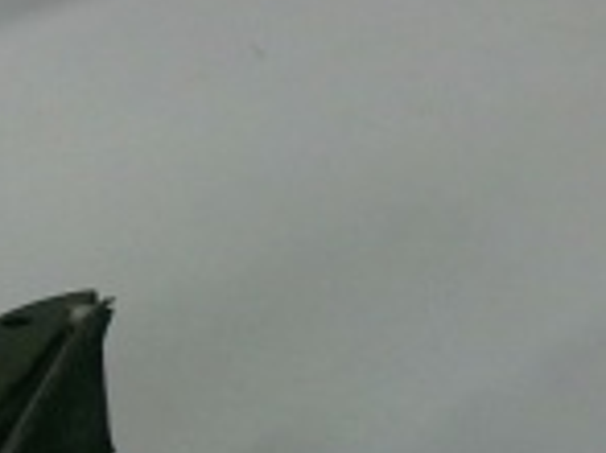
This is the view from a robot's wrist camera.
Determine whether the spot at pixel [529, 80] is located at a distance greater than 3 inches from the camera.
yes
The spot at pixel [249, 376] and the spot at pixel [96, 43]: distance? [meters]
0.082 meters
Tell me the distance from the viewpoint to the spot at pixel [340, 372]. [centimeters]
13.2 centimeters
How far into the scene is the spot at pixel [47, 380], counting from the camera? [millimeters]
77 millimeters
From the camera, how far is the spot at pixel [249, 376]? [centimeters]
13.2 centimeters
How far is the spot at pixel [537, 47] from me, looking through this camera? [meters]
0.181 meters
